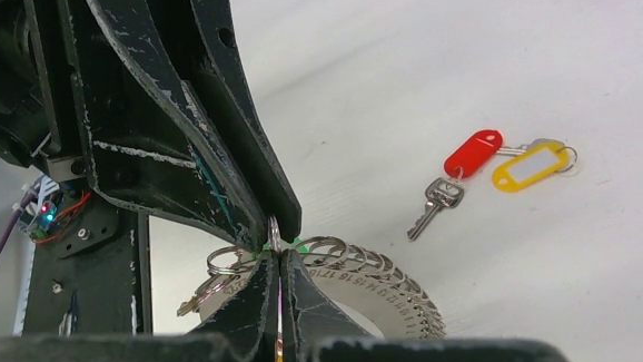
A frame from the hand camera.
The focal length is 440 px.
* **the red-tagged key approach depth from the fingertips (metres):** 0.15
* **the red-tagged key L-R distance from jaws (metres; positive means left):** -0.14
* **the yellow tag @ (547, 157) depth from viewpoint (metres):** 0.28
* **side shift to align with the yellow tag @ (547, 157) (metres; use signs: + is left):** -0.17
